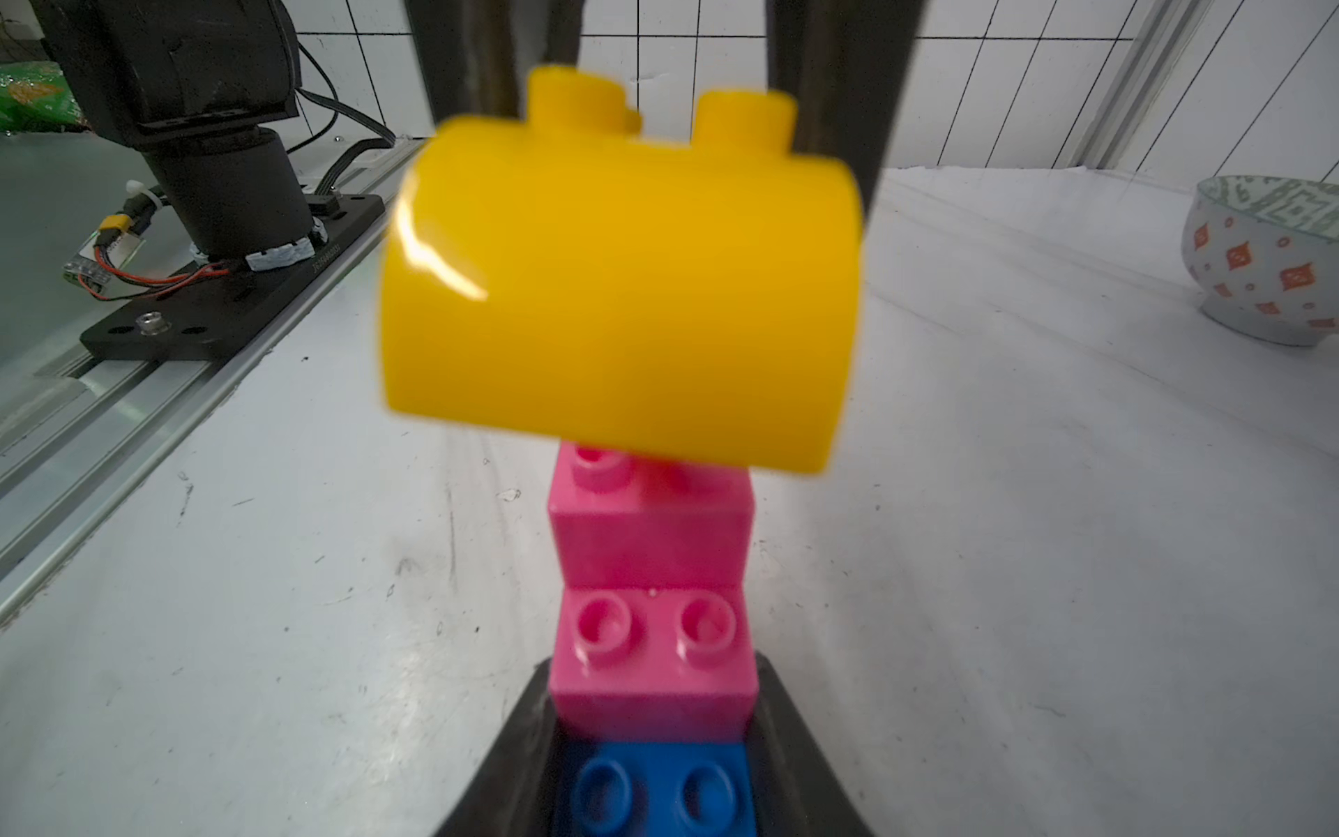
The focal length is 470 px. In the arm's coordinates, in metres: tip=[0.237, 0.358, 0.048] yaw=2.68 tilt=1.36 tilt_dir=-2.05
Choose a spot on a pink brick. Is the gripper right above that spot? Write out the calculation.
Pink brick: pixel (653, 675)
Where the gripper would land: (653, 686)
Error right in the picture: about -0.002 m
Error up in the picture: about -0.012 m, ignoring height (the point only appears above the landing spot because of the viewpoint)
Picture right, in the arm's axes = (cos(yaw), sin(yaw)) = (cos(2.68), sin(2.68)) = (-0.895, 0.445)
Picture up, in the arm's axes = (-sin(yaw), cos(yaw)) = (-0.445, -0.895)
Move = error right * picture right + error up * picture up = -0.002 * (-0.895, 0.445) + (-0.012) * (-0.445, -0.895) = (0.007, 0.010) m
New position = tip + move = (0.237, 0.358) + (0.007, 0.010) = (0.244, 0.368) m
Length of the move = sqrt(0.007^2 + 0.010^2) = 0.012 m
Lined up (within 0.02 m)? 0.012 < 0.02, so yes
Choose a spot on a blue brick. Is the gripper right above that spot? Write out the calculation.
Blue brick: pixel (630, 789)
Where the gripper would land: (653, 686)
Error right in the picture: about -0.004 m
Error up in the picture: about -0.021 m
Picture right, in the arm's axes = (cos(yaw), sin(yaw)) = (cos(2.68), sin(2.68)) = (-0.895, 0.445)
Picture up, in the arm's axes = (-sin(yaw), cos(yaw)) = (-0.445, -0.895)
Move = error right * picture right + error up * picture up = -0.004 * (-0.895, 0.445) + (-0.021) * (-0.445, -0.895) = (0.013, 0.017) m
New position = tip + move = (0.237, 0.358) + (0.013, 0.017) = (0.250, 0.375) m
Length of the move = sqrt(0.013^2 + 0.017^2) = 0.021 m
Lined up (within 0.02 m)? 0.021 >= 0.02, so no
